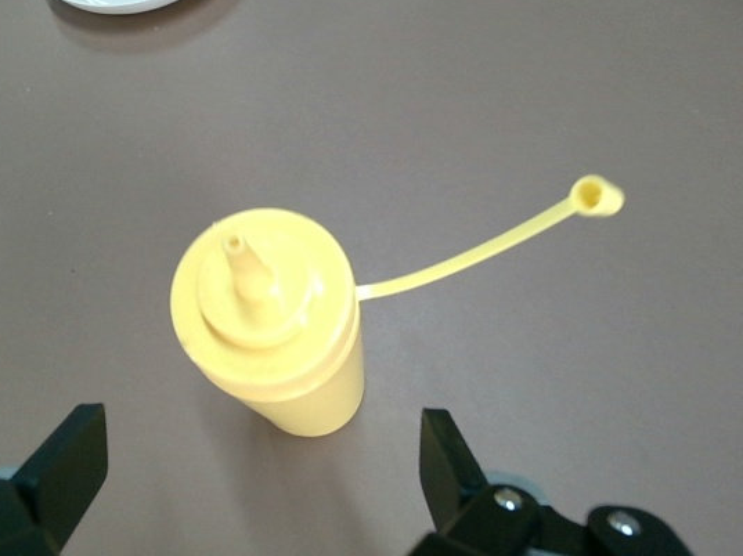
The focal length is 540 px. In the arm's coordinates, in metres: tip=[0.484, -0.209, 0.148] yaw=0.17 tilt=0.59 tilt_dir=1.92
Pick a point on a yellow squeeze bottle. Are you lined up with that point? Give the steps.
Yellow squeeze bottle: pixel (267, 296)
Going straight down, the gripper lands at: (317, 453)
Offset right in the image ≈ 0.004 m
Offset up in the image ≈ 0.032 m
Image right, in the arm's axes = (cos(yaw), sin(yaw)) = (cos(0.17), sin(0.17)) = (0.986, 0.169)
Image up, in the arm's axes = (-sin(yaw), cos(yaw)) = (-0.169, 0.986)
Move = offset right * image right + offset up * image up = 0.004 * (0.986, 0.169) + 0.032 * (-0.169, 0.986) = (-0.001, 0.032) m
Target = tip + move = (0.484, -0.209) + (-0.001, 0.032) = (0.483, -0.177) m
Distance to move = sqrt((-0.001)^2 + 0.032^2) = 0.032 m
Lined up (within 0.02 m)? 0.032 >= 0.02, so no
